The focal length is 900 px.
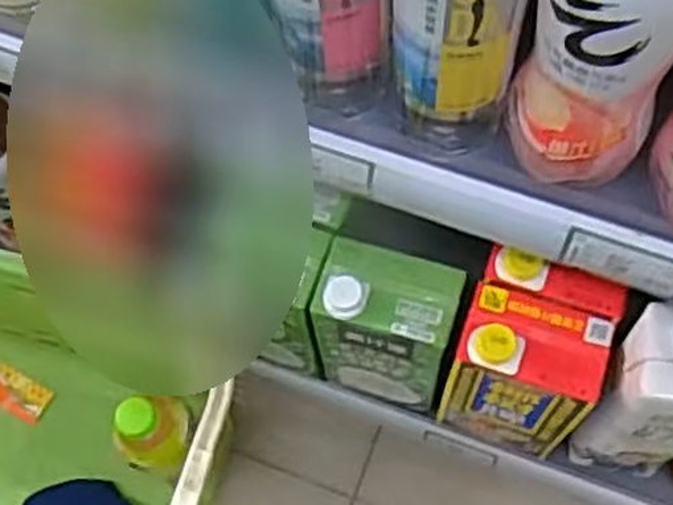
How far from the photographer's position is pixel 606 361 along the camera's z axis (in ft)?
1.906

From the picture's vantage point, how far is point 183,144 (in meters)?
0.629

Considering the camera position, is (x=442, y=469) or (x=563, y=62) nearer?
(x=563, y=62)

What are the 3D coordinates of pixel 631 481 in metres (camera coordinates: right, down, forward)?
(0.239, 0.186, 0.731)

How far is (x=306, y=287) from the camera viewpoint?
2.227ft

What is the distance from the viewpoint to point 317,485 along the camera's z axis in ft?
2.796

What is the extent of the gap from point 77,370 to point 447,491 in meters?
0.384

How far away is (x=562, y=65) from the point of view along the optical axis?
1.191ft

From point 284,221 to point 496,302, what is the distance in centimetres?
16.7

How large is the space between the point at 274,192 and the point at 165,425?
0.207 metres

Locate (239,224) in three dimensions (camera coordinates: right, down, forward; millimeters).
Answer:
(-70, -21, 658)

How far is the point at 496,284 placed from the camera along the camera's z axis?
59.9cm

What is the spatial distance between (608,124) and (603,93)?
34mm

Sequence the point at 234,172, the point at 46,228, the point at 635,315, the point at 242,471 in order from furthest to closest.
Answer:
the point at 242,471 > the point at 46,228 > the point at 234,172 > the point at 635,315

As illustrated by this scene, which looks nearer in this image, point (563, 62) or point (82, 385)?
point (563, 62)

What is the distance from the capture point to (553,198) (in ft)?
1.469

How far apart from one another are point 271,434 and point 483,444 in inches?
8.28

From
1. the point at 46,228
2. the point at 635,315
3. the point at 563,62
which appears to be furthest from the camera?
the point at 46,228

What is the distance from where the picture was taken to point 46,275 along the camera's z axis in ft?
2.483

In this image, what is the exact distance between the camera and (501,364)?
1.872ft

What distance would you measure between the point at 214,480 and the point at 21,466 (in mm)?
198

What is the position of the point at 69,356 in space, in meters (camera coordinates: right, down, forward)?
(-0.267, 0.104, 0.901)
